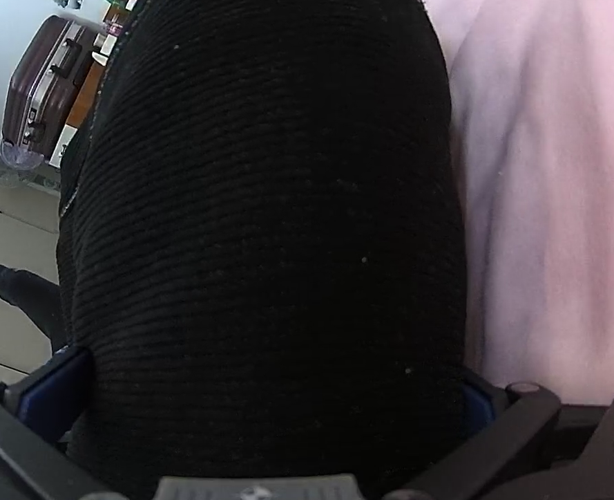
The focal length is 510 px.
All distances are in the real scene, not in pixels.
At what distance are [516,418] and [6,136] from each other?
251.4 centimetres

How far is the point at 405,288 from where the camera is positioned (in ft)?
0.341

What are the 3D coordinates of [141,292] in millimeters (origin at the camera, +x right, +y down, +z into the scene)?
(-35, 9, 107)

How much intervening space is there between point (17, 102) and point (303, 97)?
6.918 feet

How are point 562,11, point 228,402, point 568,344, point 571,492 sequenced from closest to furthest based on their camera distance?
point 571,492
point 228,402
point 568,344
point 562,11

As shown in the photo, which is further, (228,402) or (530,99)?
(530,99)

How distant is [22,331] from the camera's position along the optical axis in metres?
2.848

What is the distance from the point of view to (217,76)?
4.40 inches

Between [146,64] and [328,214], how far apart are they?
60mm

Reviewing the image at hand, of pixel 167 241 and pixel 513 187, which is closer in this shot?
pixel 167 241

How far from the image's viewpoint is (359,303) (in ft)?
0.328

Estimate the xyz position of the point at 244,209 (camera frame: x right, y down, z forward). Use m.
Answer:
(-0.013, -0.008, 0.103)

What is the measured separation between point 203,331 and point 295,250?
24mm

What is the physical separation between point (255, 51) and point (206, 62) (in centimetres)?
1.2

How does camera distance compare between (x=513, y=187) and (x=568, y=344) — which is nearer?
(x=568, y=344)

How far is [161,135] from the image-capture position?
0.366ft

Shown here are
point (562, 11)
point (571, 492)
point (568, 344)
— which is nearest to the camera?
point (571, 492)

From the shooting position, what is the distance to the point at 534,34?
154 mm

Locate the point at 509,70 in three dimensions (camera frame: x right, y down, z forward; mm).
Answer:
(71, -60, 161)

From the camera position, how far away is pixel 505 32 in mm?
164

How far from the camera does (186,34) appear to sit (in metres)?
0.116

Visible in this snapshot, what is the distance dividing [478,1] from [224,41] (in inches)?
4.62

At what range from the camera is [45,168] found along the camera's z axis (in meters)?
2.749
